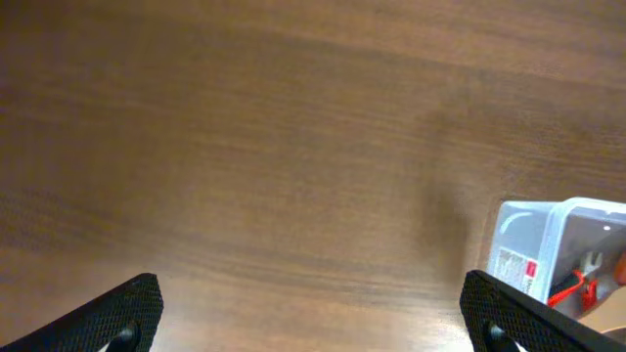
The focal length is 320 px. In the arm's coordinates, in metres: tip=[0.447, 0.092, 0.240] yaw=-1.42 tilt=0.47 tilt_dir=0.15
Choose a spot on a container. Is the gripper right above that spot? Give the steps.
Container: pixel (549, 231)
Going straight down, the gripper lands at: (313, 211)
Offset right in the picture ≈ 0.190 m
Offset up in the picture ≈ -0.007 m
Picture right, in the arm's axes = (cos(yaw), sin(yaw)) = (cos(-1.42), sin(-1.42)) = (0.150, -0.989)
Picture up, in the arm's axes = (-sin(yaw), cos(yaw)) = (0.989, 0.150)
Move = offset right × picture right + offset up × picture up = 0.190 × (0.150, -0.989) + (-0.007) × (0.989, 0.150) = (0.022, -0.189) m
Goal = tip + move = (0.447, 0.092) + (0.022, -0.189) = (0.469, -0.097) m
Length of the move = √(0.022² + (-0.189)²) = 0.190 m
Lined up (within 0.02 m)? 0.190 ≥ 0.02, so no
